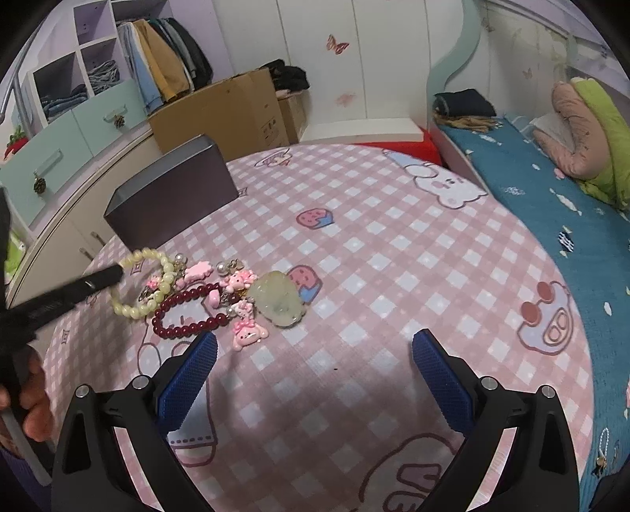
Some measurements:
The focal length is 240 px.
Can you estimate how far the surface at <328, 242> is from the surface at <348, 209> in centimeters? ~4.2 centimetres
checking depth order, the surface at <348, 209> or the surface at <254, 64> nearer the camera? The nearer one is the surface at <348, 209>.
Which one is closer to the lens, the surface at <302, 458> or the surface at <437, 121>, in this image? The nearer one is the surface at <302, 458>.
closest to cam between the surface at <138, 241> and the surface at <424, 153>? The surface at <138, 241>.
